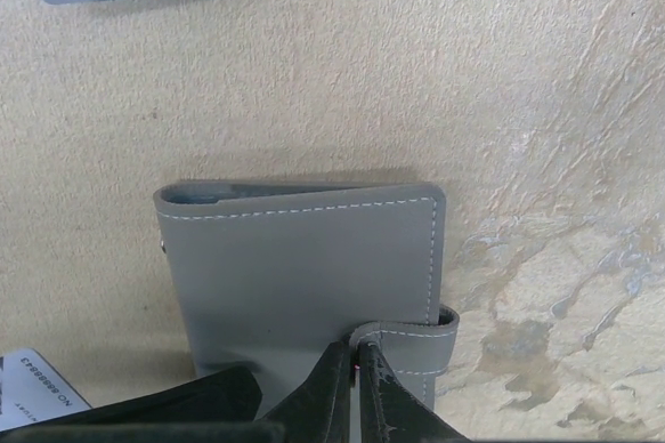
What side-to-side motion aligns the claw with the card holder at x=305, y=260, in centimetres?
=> 1.5 centimetres to the left.
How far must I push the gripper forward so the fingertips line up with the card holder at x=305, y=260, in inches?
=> 0.7 inches.
